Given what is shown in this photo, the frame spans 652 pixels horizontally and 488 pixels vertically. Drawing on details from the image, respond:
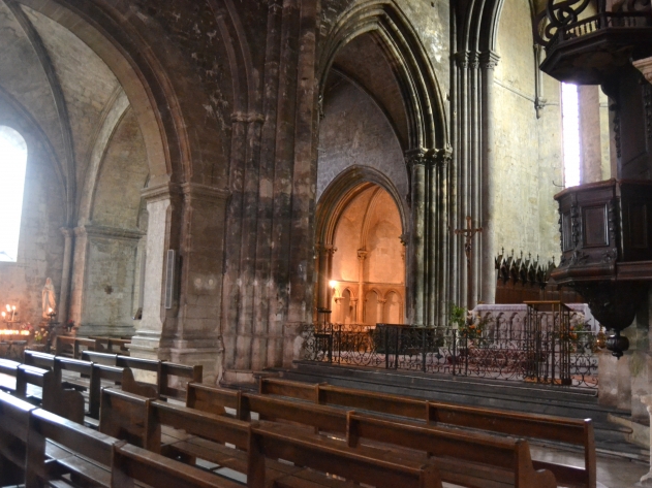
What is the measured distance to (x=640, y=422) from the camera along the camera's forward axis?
590 centimetres

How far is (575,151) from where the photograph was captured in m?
22.0

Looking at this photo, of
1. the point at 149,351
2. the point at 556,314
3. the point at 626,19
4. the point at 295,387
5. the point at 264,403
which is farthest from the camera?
the point at 149,351

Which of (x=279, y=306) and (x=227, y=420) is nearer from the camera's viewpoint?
(x=227, y=420)

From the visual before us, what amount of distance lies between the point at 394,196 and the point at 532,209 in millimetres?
5036

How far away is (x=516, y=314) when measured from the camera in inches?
469

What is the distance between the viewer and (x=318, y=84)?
1305 centimetres

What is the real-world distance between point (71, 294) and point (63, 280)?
0.49m

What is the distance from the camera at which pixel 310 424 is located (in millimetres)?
3952

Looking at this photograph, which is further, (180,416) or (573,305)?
(573,305)

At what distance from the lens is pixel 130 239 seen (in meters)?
17.8

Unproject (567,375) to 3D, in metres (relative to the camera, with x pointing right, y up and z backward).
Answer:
(3.34, -1.81, -8.19)

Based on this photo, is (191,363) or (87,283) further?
(87,283)

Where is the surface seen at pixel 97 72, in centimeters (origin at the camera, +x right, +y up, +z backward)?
(-633, 476, -1667)

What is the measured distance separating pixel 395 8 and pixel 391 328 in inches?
362

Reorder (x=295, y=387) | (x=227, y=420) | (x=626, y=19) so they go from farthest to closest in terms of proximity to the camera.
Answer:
(x=626, y=19) > (x=295, y=387) > (x=227, y=420)

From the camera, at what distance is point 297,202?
1201cm

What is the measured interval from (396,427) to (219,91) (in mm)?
10033

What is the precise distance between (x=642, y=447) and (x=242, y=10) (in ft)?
34.1

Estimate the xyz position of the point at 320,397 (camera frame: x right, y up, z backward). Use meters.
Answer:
(-0.04, -1.29, -4.99)

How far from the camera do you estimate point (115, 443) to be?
101 inches

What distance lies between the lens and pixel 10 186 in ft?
56.8

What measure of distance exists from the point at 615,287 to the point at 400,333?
6.40m
